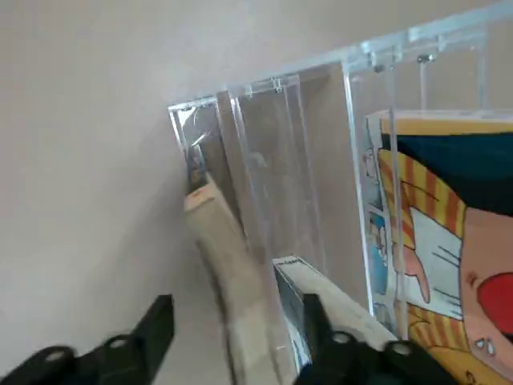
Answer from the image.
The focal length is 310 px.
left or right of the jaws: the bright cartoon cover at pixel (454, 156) right
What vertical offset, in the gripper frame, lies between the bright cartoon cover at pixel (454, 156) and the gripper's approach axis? up: 73 millimetres
